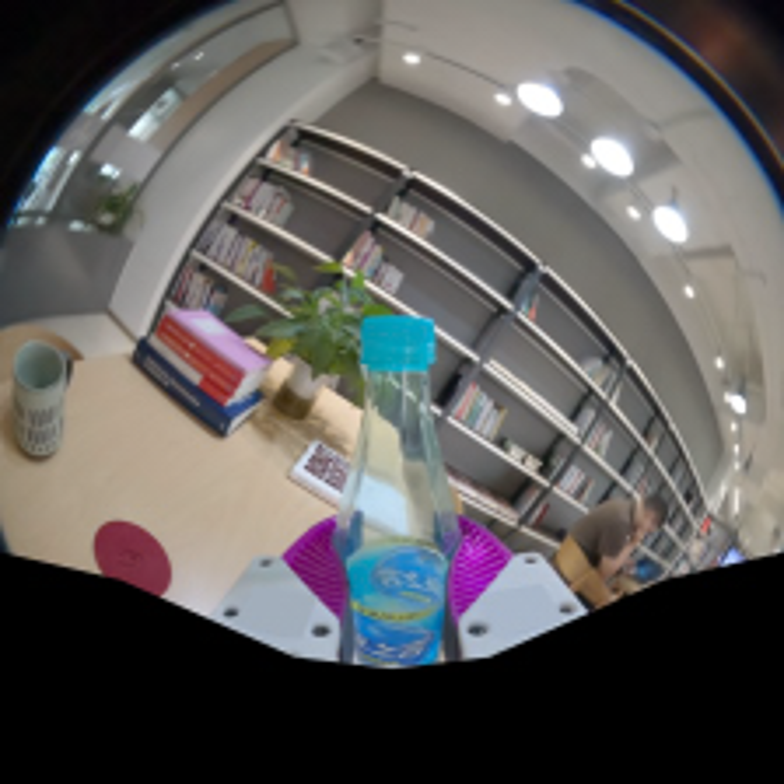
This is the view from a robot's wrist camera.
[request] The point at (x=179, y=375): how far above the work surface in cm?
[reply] 4.5 centimetres
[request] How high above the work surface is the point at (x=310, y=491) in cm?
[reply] 0.0 centimetres
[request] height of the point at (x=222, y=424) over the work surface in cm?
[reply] 2.7 centimetres
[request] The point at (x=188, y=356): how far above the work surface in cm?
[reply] 8.0 centimetres
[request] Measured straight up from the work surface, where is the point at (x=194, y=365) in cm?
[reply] 7.4 centimetres
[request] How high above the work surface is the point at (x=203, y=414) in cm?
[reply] 1.8 centimetres
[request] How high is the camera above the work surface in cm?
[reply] 28.2 centimetres
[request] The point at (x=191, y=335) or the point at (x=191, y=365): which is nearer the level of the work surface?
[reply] the point at (x=191, y=365)
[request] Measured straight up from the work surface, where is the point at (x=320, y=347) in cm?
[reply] 19.5 centimetres
